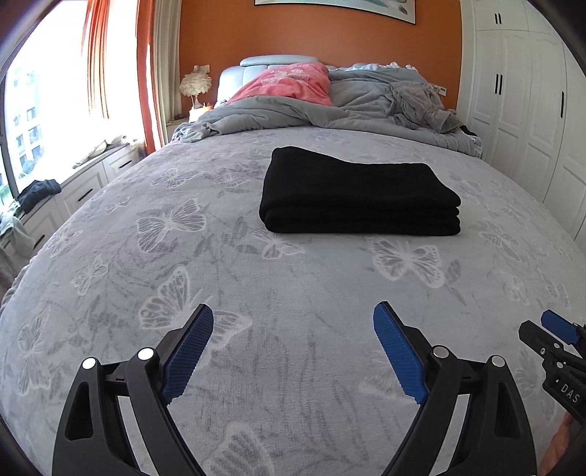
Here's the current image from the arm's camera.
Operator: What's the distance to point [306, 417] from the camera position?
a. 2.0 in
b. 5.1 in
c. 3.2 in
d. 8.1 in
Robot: b
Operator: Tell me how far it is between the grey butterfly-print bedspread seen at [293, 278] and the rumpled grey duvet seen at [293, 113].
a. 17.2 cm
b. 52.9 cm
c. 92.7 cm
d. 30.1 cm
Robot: c
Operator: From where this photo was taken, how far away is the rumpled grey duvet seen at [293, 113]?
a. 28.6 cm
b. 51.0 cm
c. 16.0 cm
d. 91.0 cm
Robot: d
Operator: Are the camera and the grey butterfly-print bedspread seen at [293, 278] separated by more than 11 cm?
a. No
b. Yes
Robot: b
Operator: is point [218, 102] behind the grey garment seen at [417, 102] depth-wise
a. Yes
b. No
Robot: a
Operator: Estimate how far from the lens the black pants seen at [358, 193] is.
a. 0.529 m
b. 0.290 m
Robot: b
